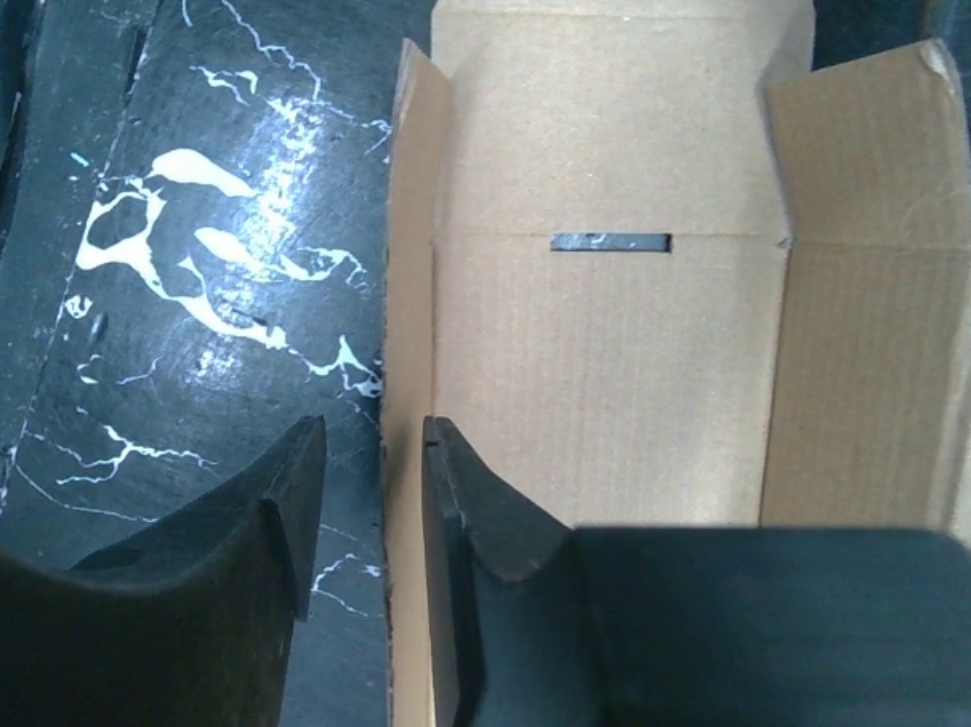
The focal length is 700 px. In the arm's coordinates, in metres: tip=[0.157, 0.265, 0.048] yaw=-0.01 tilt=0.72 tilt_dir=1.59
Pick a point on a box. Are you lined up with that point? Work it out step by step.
Box: pixel (787, 373)
Going straight down, the gripper lands at: (371, 418)
Offset right in the image ≈ 0.102 m
Offset up in the image ≈ 0.008 m
Image right, in the arm's axes = (cos(yaw), sin(yaw)) = (cos(-0.01), sin(-0.01)) = (1.000, -0.010)
Image up, in the arm's axes = (-sin(yaw), cos(yaw)) = (0.010, 1.000)
Move = offset right × image right + offset up × image up = 0.102 × (1.000, -0.010) + 0.008 × (0.010, 1.000) = (0.102, 0.007) m
Goal = tip + move = (0.157, 0.265) + (0.102, 0.007) = (0.259, 0.272) m
Distance to move = √(0.102² + 0.007²) = 0.102 m
Lined up (within 0.02 m)? 0.102 ≥ 0.02, so no
